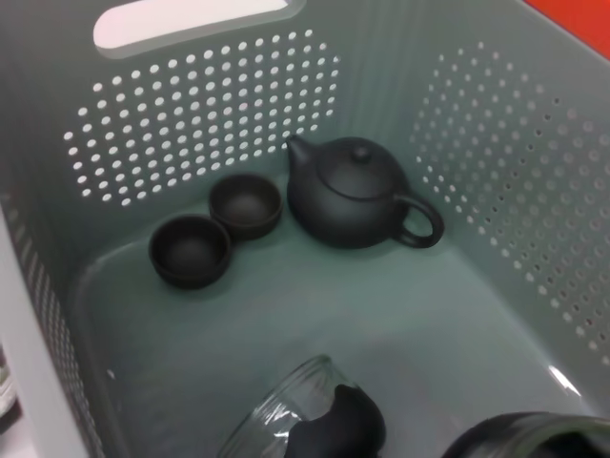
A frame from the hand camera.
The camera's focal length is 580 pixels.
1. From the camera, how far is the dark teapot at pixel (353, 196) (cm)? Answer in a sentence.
Relative to the camera, the dark teapot at pixel (353, 196) sits at a depth of 35.9cm.
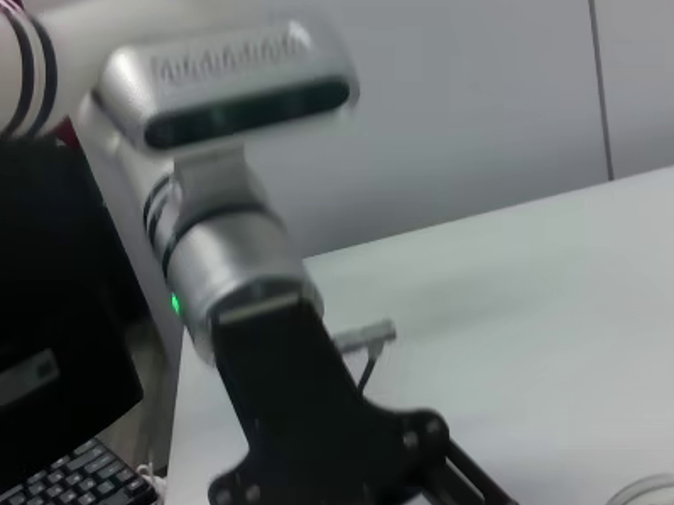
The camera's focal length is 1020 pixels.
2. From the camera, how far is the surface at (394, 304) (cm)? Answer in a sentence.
Relative to the camera, the surface at (394, 304) sits at a depth of 68.8cm.
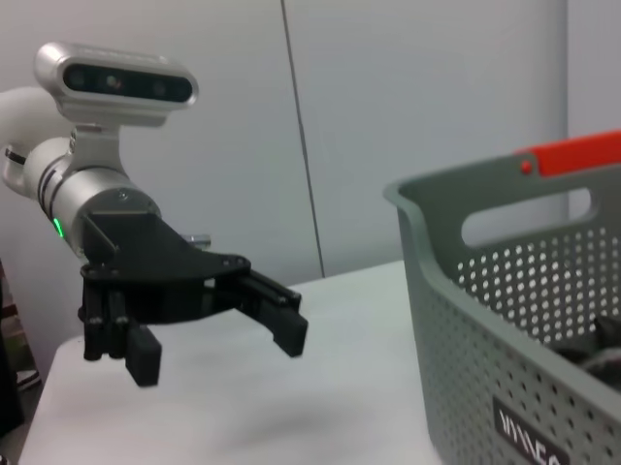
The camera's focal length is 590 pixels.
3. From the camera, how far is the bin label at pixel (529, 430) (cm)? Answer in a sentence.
Relative to the camera, the bin label at pixel (529, 430) sits at a depth of 26.4cm.
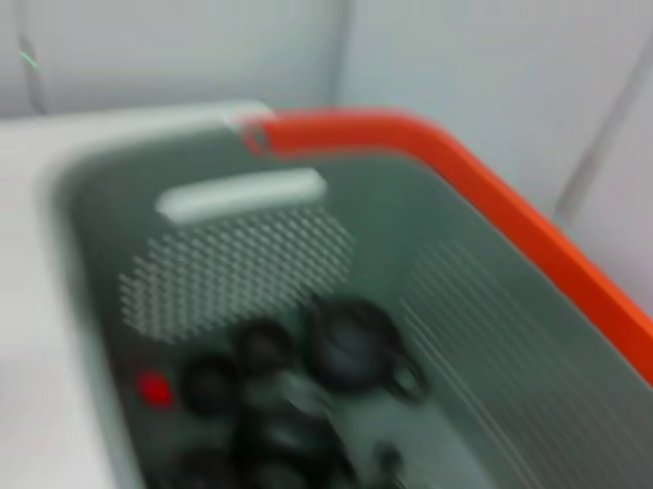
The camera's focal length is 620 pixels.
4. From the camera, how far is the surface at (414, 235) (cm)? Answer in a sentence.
Relative to the camera, the surface at (414, 235) sits at a depth of 49.2cm.
